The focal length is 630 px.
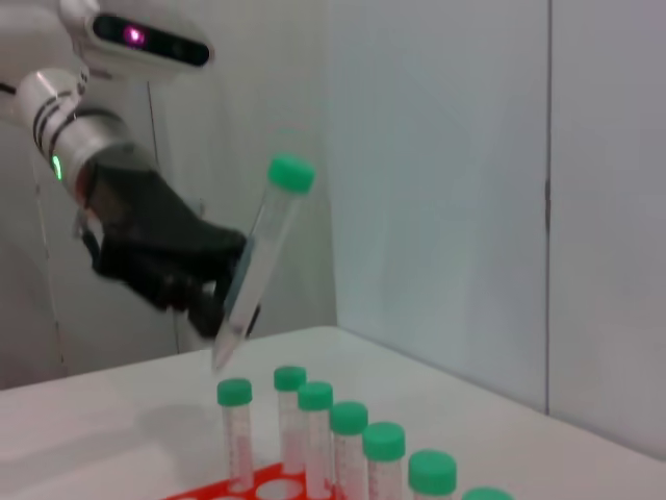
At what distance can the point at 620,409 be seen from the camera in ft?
1.715

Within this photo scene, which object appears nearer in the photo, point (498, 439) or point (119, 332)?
point (498, 439)

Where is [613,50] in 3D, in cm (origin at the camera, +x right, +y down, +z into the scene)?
(21.1, -15.5, 49.1)

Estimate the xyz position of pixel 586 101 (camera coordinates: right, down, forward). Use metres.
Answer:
(0.200, -0.122, 0.515)

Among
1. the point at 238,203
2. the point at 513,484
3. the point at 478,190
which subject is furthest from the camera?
the point at 238,203

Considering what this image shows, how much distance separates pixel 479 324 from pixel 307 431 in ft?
1.097

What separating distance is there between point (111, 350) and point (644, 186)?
6.194ft

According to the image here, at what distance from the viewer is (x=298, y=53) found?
124.7cm

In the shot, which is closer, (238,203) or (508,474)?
(508,474)

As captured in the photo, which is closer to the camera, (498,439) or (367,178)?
(498,439)

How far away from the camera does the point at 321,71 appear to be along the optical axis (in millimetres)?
1188

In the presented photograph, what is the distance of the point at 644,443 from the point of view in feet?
1.663

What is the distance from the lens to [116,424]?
0.589 m

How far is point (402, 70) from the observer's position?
2.392 ft

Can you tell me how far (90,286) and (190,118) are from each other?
25.72 inches

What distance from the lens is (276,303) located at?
4.953 ft

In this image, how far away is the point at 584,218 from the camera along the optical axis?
1.735 feet

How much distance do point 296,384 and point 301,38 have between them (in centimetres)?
98.1

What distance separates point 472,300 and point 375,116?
26.9cm

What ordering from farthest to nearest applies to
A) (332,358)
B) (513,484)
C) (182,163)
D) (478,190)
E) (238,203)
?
(182,163)
(238,203)
(332,358)
(478,190)
(513,484)

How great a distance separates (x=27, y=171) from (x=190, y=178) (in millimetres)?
488

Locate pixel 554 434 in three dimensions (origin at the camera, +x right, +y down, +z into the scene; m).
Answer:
(0.185, 0.158, 0.549)

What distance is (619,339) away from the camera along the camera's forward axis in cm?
51.5
